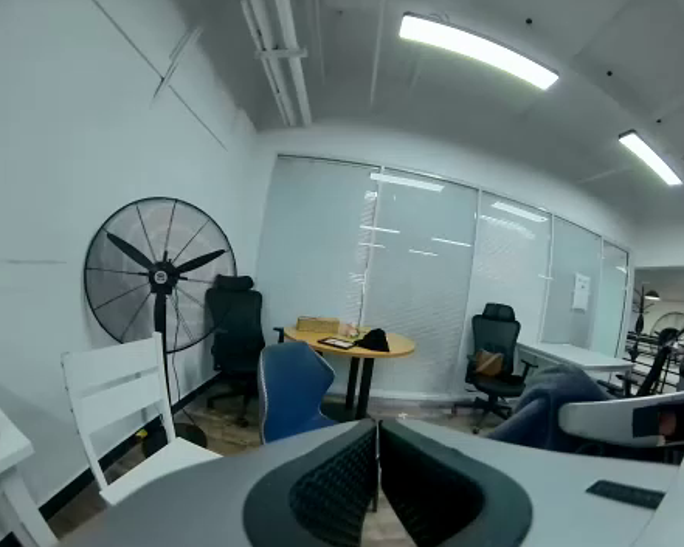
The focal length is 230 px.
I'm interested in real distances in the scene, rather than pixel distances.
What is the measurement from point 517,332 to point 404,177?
6.459 ft

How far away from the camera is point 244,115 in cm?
198.0

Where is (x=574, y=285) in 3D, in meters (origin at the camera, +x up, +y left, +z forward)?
(-0.059, -2.969, 2.177)

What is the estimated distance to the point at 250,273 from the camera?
2.227 m

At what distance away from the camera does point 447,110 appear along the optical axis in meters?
2.313

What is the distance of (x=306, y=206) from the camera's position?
7.520ft

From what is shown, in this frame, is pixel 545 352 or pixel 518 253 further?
pixel 518 253

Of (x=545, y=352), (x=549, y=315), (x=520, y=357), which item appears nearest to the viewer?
(x=545, y=352)

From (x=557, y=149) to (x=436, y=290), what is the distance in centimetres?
273.5

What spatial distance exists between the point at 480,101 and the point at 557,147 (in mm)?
1273

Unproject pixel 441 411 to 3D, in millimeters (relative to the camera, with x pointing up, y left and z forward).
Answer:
(-1316, -935, 1871)

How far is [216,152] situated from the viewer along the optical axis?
170.1cm

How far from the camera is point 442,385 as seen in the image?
6.991 ft

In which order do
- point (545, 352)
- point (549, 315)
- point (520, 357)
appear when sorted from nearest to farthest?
point (545, 352) → point (520, 357) → point (549, 315)

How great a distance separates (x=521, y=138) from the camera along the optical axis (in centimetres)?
228.6

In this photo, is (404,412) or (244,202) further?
(244,202)

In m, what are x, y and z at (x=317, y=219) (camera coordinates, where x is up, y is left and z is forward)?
(0.526, 0.242, 2.280)

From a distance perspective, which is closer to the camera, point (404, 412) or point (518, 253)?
point (404, 412)

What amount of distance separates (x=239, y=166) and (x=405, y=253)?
5.816ft

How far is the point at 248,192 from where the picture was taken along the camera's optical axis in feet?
7.473

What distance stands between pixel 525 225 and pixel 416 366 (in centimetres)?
205.4

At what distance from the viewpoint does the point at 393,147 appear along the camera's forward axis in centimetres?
230.0

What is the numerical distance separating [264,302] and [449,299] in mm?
1829
